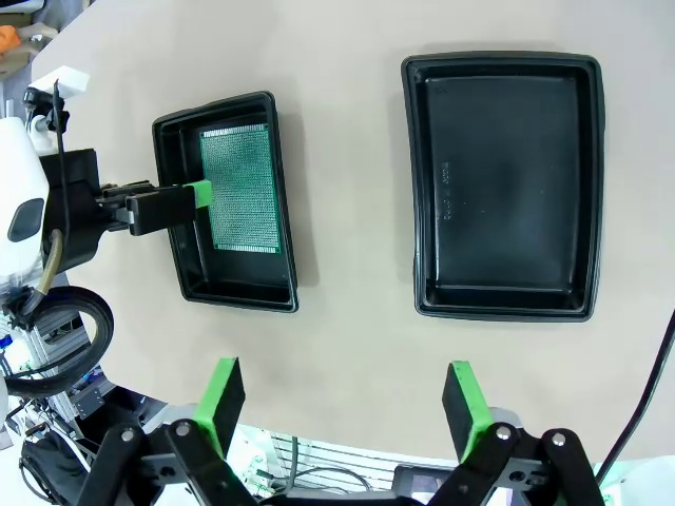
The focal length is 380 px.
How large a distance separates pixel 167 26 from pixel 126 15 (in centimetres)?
8.4

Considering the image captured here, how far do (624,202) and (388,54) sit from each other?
8.42 inches

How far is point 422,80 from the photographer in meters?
0.24

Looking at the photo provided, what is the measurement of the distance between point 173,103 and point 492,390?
42.2cm

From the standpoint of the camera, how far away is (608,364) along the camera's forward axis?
0.875ft

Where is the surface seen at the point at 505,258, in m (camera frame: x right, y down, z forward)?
(0.132, -0.004, 0.275)

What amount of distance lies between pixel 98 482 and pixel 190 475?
2.5 cm

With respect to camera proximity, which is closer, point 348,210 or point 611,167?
point 611,167

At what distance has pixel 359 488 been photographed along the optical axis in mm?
640

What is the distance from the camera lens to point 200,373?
0.46 m

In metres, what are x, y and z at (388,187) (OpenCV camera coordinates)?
(0.041, -0.061, 0.292)

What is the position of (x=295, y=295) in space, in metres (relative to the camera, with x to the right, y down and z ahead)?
(-0.035, 0.028, 0.326)

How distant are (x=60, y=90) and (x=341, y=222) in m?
0.25

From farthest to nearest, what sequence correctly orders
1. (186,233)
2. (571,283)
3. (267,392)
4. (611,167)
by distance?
(267,392) → (186,233) → (571,283) → (611,167)

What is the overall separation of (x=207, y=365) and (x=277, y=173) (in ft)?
0.93

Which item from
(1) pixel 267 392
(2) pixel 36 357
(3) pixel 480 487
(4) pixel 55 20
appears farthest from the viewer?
(4) pixel 55 20

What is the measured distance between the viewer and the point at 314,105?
0.953 feet

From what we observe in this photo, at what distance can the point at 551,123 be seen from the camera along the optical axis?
0.23 meters

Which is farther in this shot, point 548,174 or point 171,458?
point 548,174

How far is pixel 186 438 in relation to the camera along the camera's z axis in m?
0.09

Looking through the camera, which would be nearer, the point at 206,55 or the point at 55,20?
the point at 206,55

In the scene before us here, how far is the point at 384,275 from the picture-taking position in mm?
320

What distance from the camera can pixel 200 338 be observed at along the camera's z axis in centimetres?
43.8
